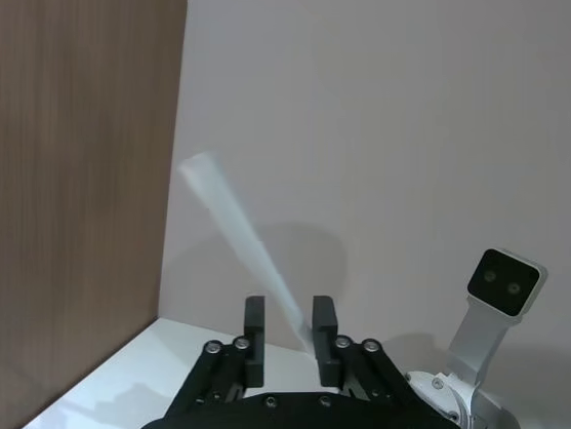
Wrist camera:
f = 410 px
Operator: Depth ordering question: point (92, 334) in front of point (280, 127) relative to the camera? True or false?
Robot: true
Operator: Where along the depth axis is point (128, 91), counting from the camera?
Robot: It's about 55.3 centimetres away.
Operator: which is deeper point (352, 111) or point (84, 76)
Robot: I'd go with point (352, 111).
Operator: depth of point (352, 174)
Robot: Looks like 67.6 centimetres.
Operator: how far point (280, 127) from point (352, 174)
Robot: roughly 14.3 centimetres
